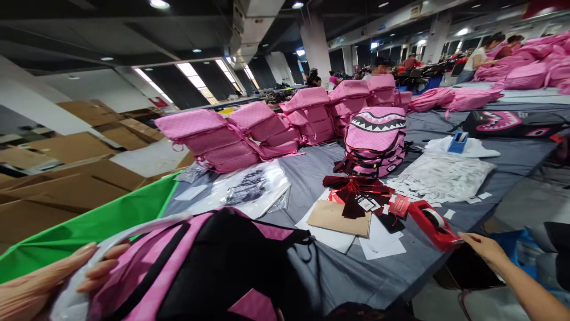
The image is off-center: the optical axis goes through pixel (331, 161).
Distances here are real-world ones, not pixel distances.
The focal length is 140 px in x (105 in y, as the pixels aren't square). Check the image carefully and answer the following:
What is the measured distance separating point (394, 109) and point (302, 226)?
3.317 ft

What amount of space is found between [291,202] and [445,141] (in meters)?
1.22

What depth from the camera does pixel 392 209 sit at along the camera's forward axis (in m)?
0.64

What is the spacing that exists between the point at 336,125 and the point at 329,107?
0.716 feet

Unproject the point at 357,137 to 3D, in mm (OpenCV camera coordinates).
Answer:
(159, -194, 857)

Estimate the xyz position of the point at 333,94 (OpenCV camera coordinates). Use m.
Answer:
(0.015, -0.727, 1.148)

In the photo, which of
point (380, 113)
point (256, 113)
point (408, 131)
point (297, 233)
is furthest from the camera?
point (408, 131)

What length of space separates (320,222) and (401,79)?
24.460 feet

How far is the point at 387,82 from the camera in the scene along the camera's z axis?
1.34 m

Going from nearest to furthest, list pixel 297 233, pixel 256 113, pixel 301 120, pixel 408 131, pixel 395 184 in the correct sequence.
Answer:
1. pixel 297 233
2. pixel 395 184
3. pixel 256 113
4. pixel 301 120
5. pixel 408 131

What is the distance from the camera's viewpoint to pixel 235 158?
1.13m

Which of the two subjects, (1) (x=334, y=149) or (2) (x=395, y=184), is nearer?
(2) (x=395, y=184)

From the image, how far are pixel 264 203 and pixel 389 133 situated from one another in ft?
2.95

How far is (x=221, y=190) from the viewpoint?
3.262 ft

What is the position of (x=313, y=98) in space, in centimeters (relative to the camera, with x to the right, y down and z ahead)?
(-13.6, -63.6, 105.9)

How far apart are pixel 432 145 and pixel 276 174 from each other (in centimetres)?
118.5

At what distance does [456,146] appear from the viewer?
912 mm

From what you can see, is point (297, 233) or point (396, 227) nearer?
point (297, 233)

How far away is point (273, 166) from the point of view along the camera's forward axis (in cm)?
112.9

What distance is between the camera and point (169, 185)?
4.916ft

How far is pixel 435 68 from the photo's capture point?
4.85 metres

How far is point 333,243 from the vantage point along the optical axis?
56.0 cm

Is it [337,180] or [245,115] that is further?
[245,115]
